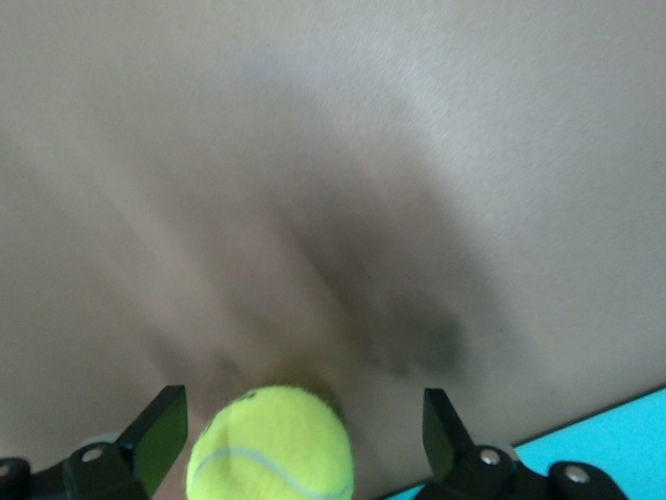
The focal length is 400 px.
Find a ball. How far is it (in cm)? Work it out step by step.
Location: (276, 445)
Endpoints: (196, 443), (350, 443)
Size in pixels = 350 - 196 = 154 px
Real size ≈ 5.9 cm
Distance = focal length · real size / size in pixels = 400 · 5.9 / 154 = 15.3 cm
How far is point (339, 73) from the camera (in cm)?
15.3
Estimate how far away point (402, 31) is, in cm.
14.7
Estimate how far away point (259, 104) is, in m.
0.159
